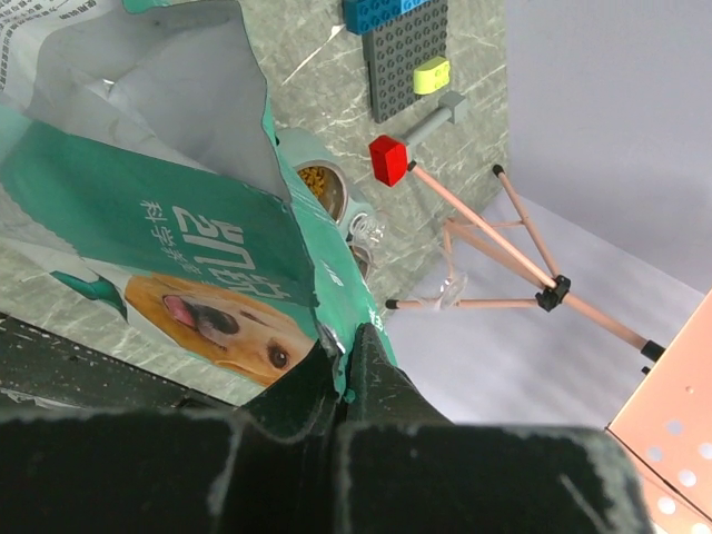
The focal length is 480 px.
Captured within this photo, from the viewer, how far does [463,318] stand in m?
0.993

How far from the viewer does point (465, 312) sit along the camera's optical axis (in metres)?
0.999

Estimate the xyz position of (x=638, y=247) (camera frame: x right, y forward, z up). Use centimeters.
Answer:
(56.2, 92.7, 3.9)

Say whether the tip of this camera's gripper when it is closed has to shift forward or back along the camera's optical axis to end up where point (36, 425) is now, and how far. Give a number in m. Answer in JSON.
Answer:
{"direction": "back", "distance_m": 0.115}

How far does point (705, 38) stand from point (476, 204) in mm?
506

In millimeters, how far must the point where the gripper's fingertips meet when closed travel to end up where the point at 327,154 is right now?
422

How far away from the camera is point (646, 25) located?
57.9 centimetres

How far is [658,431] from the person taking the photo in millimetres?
596

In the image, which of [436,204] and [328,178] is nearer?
[328,178]

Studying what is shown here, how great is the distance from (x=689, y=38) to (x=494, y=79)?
0.289 metres

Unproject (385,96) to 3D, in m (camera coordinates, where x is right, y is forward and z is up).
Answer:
(0.037, 0.592, 0.210)

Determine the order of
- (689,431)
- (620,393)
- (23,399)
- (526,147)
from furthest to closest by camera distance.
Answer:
(526,147), (620,393), (689,431), (23,399)

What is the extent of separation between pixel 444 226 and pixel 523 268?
16.7 cm

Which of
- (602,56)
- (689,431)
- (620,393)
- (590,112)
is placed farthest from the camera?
(620,393)

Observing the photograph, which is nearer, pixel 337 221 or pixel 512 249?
pixel 337 221

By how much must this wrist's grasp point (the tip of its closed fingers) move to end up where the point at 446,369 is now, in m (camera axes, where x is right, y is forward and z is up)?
(0.183, 0.808, -0.188)

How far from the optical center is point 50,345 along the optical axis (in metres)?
0.474

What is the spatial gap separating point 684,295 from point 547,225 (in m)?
0.294

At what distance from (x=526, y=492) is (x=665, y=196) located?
0.909 m

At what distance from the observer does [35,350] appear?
465 millimetres

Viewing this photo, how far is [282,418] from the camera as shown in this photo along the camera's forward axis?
7.4 cm

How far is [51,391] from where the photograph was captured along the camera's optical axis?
1.640 ft

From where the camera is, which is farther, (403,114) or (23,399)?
(403,114)

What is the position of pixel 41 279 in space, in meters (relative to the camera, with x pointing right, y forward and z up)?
(-0.277, 0.433, -0.011)

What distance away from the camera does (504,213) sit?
1084 millimetres

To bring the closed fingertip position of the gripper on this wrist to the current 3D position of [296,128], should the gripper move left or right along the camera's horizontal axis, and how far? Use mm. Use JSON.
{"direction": "left", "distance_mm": 67}

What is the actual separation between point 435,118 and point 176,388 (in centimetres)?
52.0
